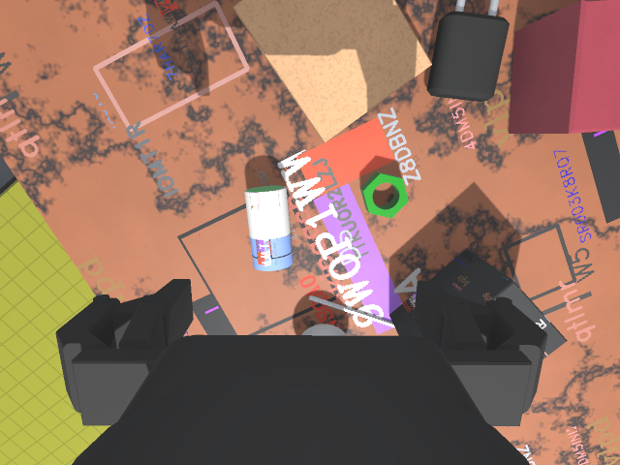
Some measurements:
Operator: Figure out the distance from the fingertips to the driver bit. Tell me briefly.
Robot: About 132 mm.
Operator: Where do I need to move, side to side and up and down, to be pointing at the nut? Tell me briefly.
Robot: Shift 59 mm to the right and 19 mm up.
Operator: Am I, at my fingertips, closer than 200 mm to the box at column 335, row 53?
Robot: Yes
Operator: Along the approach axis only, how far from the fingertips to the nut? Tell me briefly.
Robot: 107 mm more.
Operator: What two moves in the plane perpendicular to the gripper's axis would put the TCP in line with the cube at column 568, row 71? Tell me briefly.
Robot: 128 mm to the right and 90 mm up, roughly.
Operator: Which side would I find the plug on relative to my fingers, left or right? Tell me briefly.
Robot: Easy: right.
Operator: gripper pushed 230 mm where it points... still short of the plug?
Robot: No
